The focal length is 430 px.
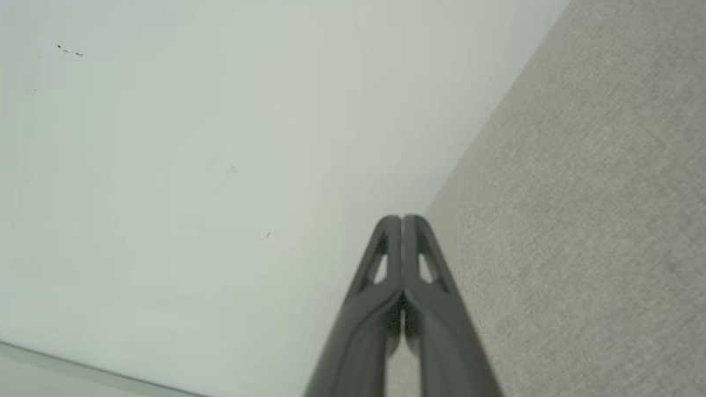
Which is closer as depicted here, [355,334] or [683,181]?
[355,334]

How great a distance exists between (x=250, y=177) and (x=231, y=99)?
132mm

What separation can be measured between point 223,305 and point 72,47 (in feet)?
1.723

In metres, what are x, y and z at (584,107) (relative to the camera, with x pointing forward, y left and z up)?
(0.255, -0.145, 0.057)

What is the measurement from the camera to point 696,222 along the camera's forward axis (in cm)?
15.8

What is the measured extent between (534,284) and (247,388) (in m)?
0.999

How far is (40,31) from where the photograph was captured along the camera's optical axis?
2.019 feet

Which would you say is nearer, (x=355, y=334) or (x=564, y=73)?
(x=355, y=334)

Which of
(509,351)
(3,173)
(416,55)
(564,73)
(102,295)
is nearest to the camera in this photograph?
(509,351)

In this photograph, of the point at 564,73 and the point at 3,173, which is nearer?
the point at 564,73

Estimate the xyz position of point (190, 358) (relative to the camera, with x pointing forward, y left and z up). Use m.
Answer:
(1.023, 0.376, -0.372)

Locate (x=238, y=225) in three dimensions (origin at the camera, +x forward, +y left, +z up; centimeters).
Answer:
(77.5, 19.9, -4.7)

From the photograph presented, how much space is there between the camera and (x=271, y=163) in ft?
2.287

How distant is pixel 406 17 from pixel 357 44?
0.240 ft

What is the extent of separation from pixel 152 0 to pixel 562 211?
22.68 inches

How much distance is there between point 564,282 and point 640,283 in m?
0.045

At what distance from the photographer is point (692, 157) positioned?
6.67 inches

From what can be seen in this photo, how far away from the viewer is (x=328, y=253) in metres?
0.787

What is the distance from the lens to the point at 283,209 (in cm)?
74.5

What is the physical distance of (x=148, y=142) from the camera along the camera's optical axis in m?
0.703

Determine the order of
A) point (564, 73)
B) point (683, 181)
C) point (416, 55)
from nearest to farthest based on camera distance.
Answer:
point (683, 181), point (564, 73), point (416, 55)

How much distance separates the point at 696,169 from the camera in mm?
166

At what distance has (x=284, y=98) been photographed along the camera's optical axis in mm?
631
